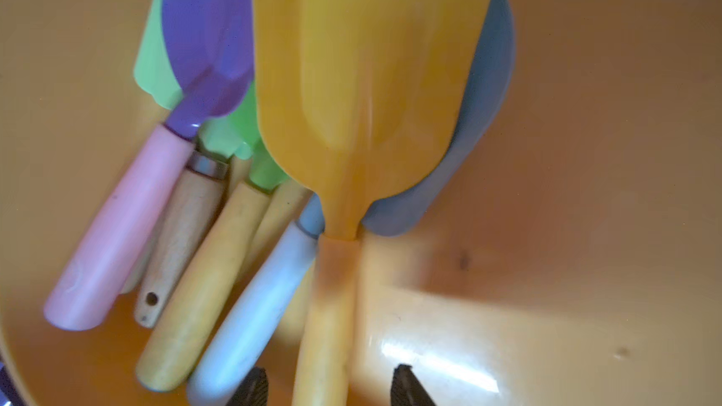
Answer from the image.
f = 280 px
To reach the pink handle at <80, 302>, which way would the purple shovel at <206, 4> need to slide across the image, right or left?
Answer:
Left
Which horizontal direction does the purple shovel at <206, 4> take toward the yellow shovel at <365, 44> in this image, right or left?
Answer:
Right
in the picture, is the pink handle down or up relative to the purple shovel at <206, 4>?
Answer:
Down
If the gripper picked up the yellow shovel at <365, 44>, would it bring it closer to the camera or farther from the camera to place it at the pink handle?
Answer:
Farther
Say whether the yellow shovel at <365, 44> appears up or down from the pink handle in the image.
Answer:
Up
